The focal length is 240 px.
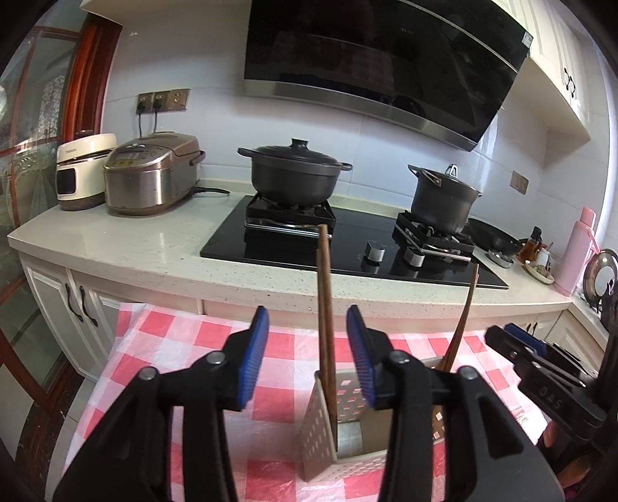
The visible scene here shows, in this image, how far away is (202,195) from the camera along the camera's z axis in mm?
759

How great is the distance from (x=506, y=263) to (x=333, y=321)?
29.24 inches

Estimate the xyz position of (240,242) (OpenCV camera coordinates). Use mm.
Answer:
(-139, -25, 479)

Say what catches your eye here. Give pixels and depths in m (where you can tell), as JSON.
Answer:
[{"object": "counter", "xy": [135, 247], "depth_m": 0.393}, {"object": "white perforated utensil holder", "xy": [321, 421], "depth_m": 0.154}, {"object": "pink bottle", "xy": [578, 251]}]

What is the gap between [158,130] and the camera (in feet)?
2.405

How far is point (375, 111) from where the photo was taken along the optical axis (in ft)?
2.269

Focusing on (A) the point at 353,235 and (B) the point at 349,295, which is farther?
(A) the point at 353,235

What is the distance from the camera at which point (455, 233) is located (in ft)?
2.008

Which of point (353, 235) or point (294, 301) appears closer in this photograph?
point (294, 301)

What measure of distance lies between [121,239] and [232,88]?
66.1 centimetres

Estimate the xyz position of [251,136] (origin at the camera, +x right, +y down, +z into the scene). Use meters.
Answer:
(-0.210, -0.437, 0.793)

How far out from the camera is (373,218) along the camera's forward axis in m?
0.818

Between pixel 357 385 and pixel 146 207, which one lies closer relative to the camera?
pixel 357 385

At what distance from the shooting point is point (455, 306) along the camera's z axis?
1.343ft

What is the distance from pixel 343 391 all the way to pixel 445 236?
596mm

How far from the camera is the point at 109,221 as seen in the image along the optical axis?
1.549 feet

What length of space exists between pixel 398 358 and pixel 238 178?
0.903 metres

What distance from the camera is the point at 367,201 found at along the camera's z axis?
930 mm
